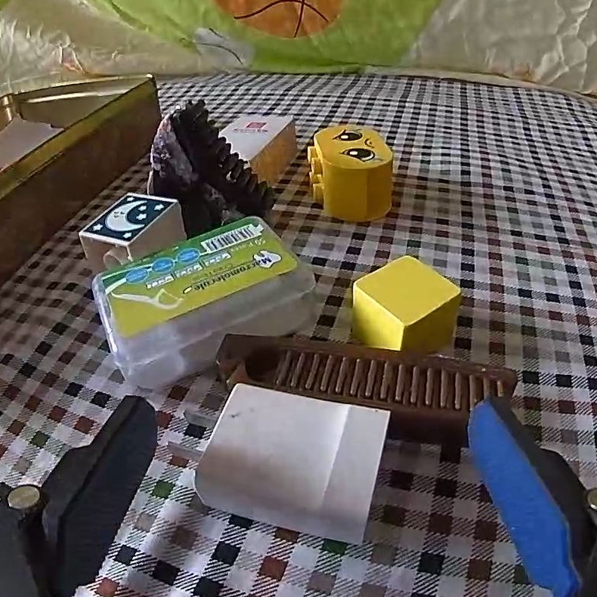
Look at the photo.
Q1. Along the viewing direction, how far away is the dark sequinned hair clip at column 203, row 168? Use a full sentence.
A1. Seen from the camera, the dark sequinned hair clip at column 203, row 168 lies at a depth of 21.3cm.

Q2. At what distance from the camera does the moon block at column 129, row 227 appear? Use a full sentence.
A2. The camera sees the moon block at column 129, row 227 at a depth of 18.6cm.

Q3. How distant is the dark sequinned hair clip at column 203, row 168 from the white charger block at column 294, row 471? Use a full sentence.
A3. The 3D distance between the white charger block at column 294, row 471 and the dark sequinned hair clip at column 203, row 168 comes to 15.1cm.

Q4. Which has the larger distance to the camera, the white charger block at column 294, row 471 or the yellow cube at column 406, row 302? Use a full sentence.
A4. From the camera's viewpoint, the farther of the white charger block at column 294, row 471 and the yellow cube at column 406, row 302 is the yellow cube.

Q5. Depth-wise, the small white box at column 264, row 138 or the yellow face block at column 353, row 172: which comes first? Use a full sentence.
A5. From the camera's viewpoint, the closer of the small white box at column 264, row 138 and the yellow face block at column 353, row 172 is the yellow face block.

